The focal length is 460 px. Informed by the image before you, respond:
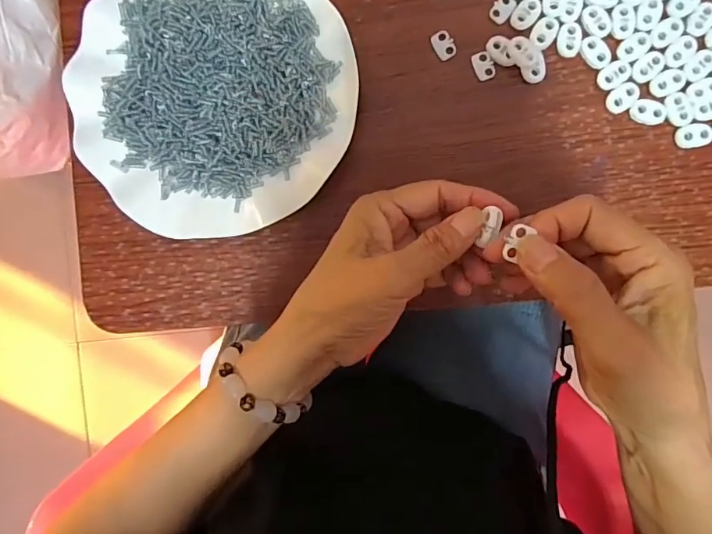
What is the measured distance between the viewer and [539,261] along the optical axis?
8.17 inches

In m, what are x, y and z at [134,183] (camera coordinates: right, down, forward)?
(-0.147, -0.058, 0.304)

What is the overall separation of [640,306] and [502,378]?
23.5cm

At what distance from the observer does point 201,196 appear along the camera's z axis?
0.999ft

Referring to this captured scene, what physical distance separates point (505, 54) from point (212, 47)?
0.193 meters

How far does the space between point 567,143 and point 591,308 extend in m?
0.150

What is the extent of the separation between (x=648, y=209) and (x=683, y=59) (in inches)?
3.92

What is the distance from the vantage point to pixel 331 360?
25.1 cm

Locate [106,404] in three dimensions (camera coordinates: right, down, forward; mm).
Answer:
(-464, 247, 907)

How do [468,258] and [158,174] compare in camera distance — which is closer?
[468,258]

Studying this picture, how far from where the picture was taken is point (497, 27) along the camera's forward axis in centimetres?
28.8

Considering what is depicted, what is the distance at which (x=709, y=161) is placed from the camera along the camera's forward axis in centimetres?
29.4

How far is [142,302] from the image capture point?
0.333 metres

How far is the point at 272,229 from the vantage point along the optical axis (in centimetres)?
32.2

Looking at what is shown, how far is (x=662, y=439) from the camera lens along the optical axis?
214 millimetres

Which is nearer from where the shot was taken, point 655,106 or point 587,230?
point 587,230

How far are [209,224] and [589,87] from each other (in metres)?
0.267

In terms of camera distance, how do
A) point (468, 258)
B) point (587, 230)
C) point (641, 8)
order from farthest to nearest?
1. point (641, 8)
2. point (468, 258)
3. point (587, 230)

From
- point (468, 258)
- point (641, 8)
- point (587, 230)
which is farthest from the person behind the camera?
point (641, 8)

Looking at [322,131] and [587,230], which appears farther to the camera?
[322,131]

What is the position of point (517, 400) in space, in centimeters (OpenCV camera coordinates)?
(14.4, 11.5, 42.2)

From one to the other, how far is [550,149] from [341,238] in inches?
6.30

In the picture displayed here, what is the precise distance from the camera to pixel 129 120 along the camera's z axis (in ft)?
0.976
